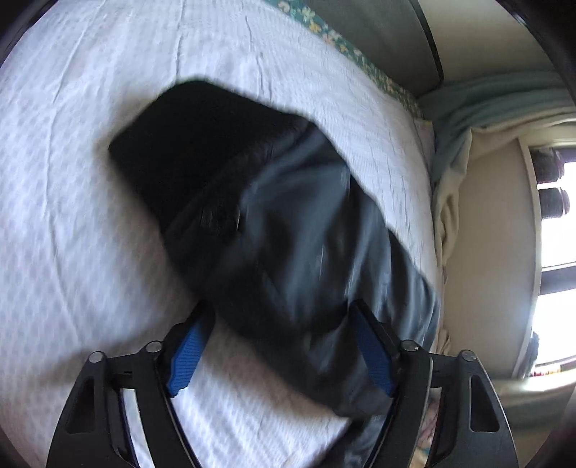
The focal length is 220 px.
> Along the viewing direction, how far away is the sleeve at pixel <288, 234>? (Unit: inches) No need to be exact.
Approx. 4 in
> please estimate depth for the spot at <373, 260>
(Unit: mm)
Approx. 127 mm
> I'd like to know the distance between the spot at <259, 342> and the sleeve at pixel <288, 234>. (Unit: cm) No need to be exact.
Approx. 6 cm
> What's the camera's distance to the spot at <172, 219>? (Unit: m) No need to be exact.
Approx. 0.08 m
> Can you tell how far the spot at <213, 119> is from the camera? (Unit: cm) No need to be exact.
Approx. 8 cm
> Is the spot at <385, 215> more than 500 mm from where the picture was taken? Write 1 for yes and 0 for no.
0
